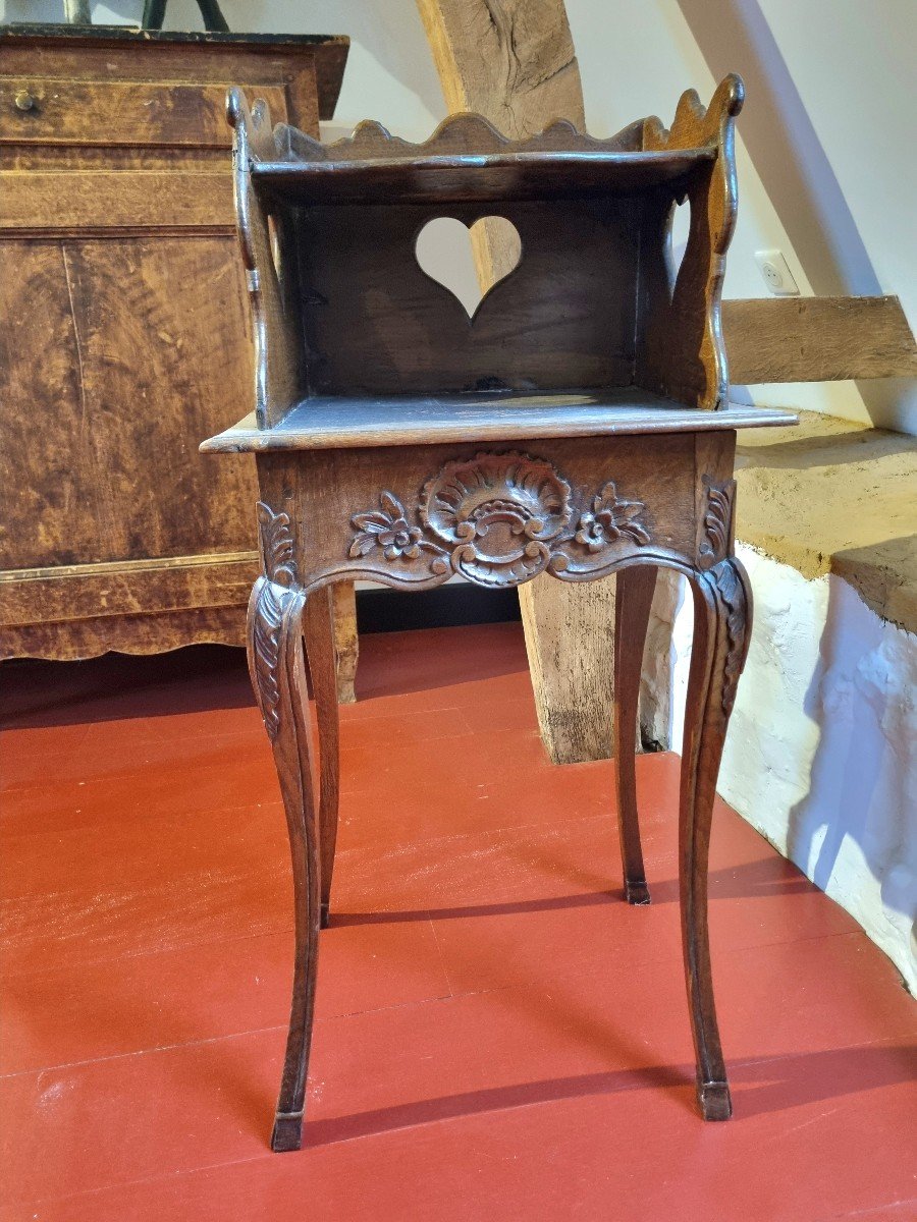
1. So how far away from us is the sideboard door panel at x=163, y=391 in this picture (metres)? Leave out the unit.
1.70
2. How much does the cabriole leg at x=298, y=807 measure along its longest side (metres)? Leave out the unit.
0.45
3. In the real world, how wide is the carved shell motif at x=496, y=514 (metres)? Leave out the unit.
0.11
